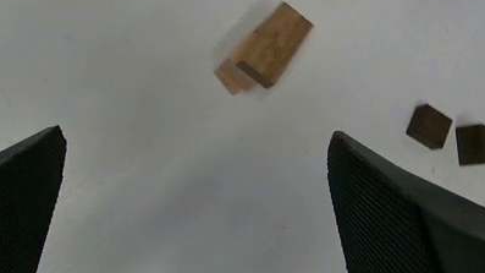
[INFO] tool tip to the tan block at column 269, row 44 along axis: 16.0cm
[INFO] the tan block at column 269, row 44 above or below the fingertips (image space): Above
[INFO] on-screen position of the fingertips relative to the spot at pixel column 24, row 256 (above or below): Above
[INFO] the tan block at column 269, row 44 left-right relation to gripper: Right
